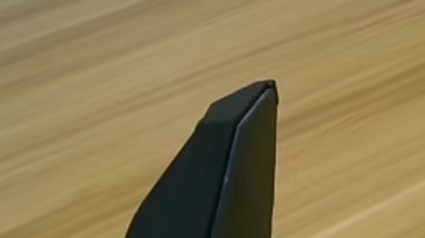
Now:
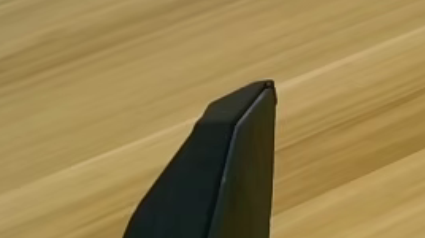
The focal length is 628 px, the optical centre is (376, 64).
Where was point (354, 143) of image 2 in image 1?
out of view
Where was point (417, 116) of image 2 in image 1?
out of view
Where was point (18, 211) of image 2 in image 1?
out of view
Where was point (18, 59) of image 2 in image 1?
[53, 218]
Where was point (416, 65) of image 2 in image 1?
out of view
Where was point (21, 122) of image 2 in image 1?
out of view
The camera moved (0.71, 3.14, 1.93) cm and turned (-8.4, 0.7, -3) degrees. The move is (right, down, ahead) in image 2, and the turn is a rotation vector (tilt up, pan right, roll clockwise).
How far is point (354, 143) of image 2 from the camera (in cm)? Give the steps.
In image 1: out of view, so can't triangulate
Estimated depth ~ 30.4 cm
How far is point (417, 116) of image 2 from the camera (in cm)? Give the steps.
In image 1: out of view, so can't triangulate
Estimated depth ~ 31.4 cm
